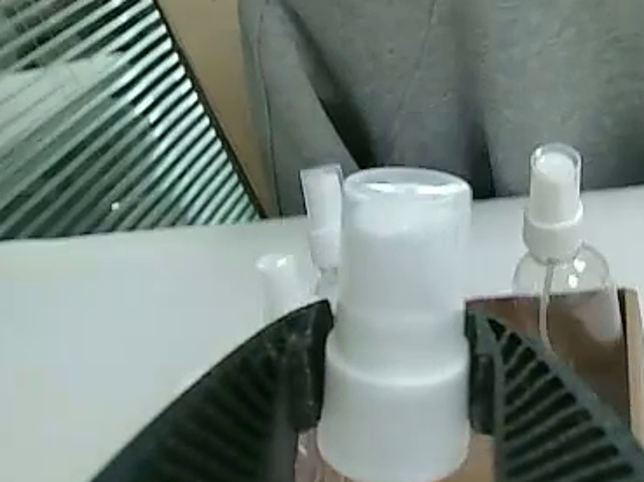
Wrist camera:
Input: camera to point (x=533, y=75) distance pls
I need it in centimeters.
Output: roughly 50.6 cm
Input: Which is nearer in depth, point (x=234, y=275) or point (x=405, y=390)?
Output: point (x=405, y=390)
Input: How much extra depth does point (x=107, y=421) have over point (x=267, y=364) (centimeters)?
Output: roughly 38.5 cm
